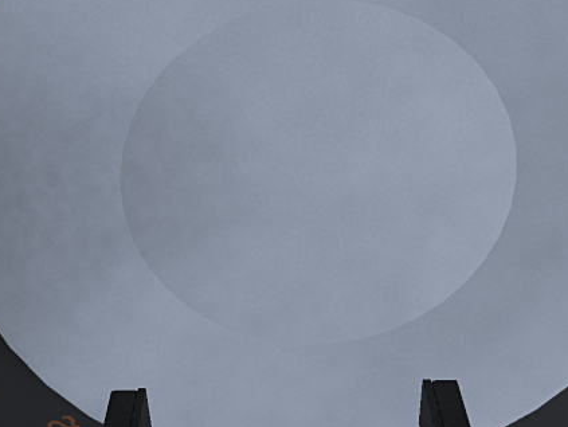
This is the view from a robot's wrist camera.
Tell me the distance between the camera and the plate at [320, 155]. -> Roughly 21.6 centimeters.
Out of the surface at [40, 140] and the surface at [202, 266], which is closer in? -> The surface at [40, 140] sits closer.
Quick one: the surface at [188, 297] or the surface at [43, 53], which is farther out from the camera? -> The surface at [188, 297] is deeper.
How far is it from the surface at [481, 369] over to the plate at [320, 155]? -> ~8.8 centimeters
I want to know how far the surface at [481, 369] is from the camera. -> Close to 24.7 centimeters.
